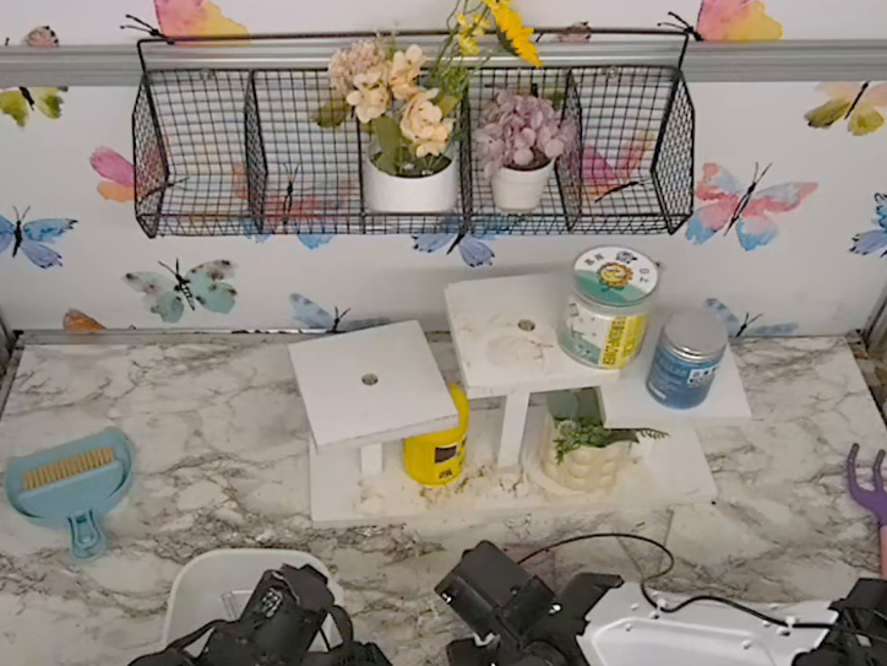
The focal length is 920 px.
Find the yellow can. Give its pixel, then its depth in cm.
(435, 459), 101.9 cm
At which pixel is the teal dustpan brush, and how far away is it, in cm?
(71, 481), 106.8 cm
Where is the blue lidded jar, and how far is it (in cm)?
(690, 345), 89.4 cm
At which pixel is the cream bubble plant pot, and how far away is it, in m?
(587, 456), 1.004 m
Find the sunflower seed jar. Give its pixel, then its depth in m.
(605, 328), 0.845 m
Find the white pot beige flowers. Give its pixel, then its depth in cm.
(401, 177), 92.0 cm
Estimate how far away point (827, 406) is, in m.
1.167
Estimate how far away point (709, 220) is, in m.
1.144
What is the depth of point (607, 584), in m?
0.682
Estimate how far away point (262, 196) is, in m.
1.008
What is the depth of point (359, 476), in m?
1.070
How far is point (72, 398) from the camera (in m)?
1.173
